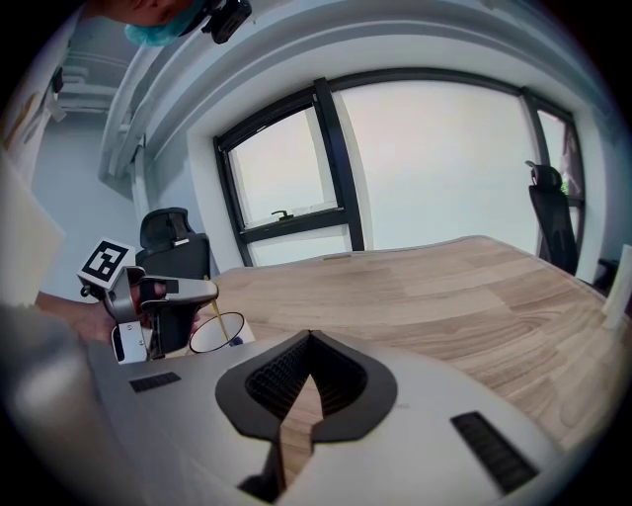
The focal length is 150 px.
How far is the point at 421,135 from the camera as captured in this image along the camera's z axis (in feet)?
2.057

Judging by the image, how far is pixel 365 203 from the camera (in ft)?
2.813

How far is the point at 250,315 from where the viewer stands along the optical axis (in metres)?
0.336

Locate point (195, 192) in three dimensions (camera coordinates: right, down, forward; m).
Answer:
(-0.787, -0.413, 0.783)

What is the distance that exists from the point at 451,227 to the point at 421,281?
778 millimetres

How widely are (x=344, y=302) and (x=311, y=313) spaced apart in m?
0.073

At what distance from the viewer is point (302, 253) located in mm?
1077

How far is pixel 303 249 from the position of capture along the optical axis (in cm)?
106.6

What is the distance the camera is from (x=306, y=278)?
1.584 ft

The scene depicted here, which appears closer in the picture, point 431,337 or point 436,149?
point 431,337

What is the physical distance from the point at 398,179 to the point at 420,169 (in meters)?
0.148

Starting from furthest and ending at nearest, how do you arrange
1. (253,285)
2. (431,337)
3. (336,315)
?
(253,285)
(336,315)
(431,337)

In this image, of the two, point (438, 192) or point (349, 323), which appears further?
point (438, 192)

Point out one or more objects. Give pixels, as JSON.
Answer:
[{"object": "spoon", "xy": [219, 321]}]

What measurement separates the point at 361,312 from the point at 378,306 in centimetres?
3.5

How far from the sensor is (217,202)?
957mm

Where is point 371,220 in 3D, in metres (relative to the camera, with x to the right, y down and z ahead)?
(0.350, -0.213, 0.884)

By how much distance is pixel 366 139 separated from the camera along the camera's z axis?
73.3cm
